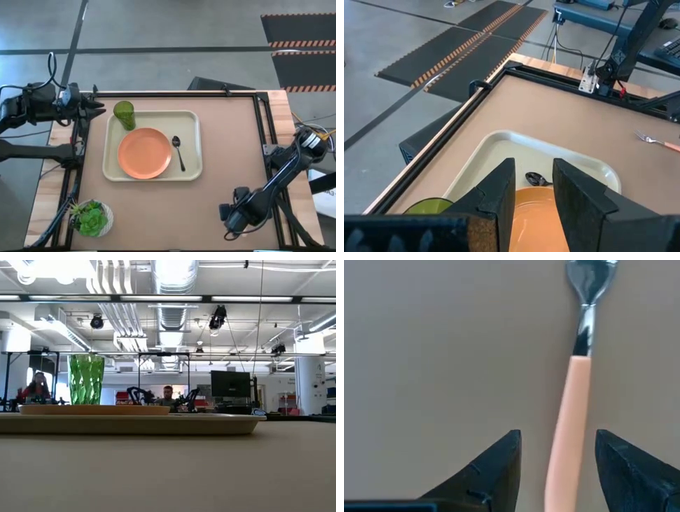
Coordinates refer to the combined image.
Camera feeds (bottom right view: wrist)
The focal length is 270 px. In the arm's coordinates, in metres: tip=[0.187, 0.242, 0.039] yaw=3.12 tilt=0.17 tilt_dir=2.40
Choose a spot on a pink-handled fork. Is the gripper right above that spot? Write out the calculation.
Pink-handled fork: pixel (570, 408)
Spot straight below the gripper: (550, 399)
Offset right in the picture ≈ 0.009 m
Offset up in the picture ≈ 0.001 m
Picture right, in the arm's axes = (cos(yaw), sin(yaw)) = (cos(3.12), sin(3.12)) = (-1.000, 0.022)
Picture up, in the arm's axes = (-sin(yaw), cos(yaw)) = (-0.022, -1.000)
Move = offset right · picture right + offset up · picture up = 0.009 · (-1.000, 0.022) + 0.001 · (-0.022, -1.000) = (-0.009, -0.001) m
Goal = tip + move = (0.187, 0.242) + (-0.009, -0.001) = (0.178, 0.241) m
Length of the move = √((-0.009)² + (-0.001)²) = 0.009 m
Lined up (within 0.02 m)? 0.009 < 0.02, so yes
